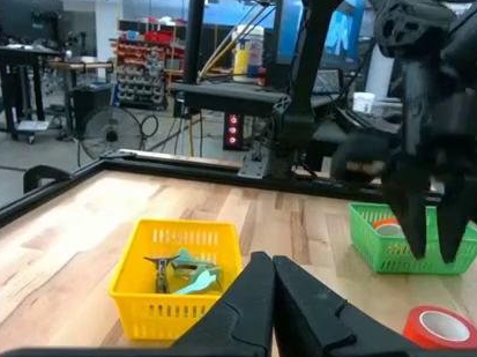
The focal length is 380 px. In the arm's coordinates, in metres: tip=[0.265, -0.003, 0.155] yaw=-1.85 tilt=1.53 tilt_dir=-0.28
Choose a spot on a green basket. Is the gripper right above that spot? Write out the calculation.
Green basket: at (385, 250)
Where the gripper would land: below the picture
Gap right in the picture: about 0.193 m
Gap up in the picture: about 0.332 m
Picture right, in the arm's axes = (cos(yaw), sin(yaw)) = (cos(-1.85), sin(-1.85)) = (-0.276, -0.961)
Picture up, in the arm's axes = (-sin(yaw), cos(yaw)) = (0.961, -0.276)
Move = gap right * picture right + gap up * picture up = 0.193 * (-0.276, -0.961) + 0.332 * (0.961, -0.276) = (0.266, -0.277) m
New position = tip + move = (0.265, -0.003) + (0.266, -0.277) = (0.531, -0.280) m
Length of the move = sqrt(0.266^2 + (-0.277)^2) = 0.384 m
Lined up (within 0.02 m)? 0.384 >= 0.02, so no
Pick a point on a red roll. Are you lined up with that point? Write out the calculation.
Red roll: at (438, 329)
Where the gripper would land: below the picture
Gap right in the picture: about 0.203 m
Gap up in the picture: about 0.202 m
Picture right, in the arm's axes = (cos(yaw), sin(yaw)) = (cos(-1.85), sin(-1.85)) = (-0.276, -0.961)
Picture up, in the arm's axes = (-sin(yaw), cos(yaw)) = (0.961, -0.276)
Move = gap right * picture right + gap up * picture up = 0.203 * (-0.276, -0.961) + 0.202 * (0.961, -0.276) = (0.138, -0.251) m
New position = tip + move = (0.265, -0.003) + (0.138, -0.251) = (0.403, -0.254) m
Length of the move = sqrt(0.138^2 + (-0.251)^2) = 0.286 m
Lined up (within 0.02 m)? 0.286 >= 0.02, so no
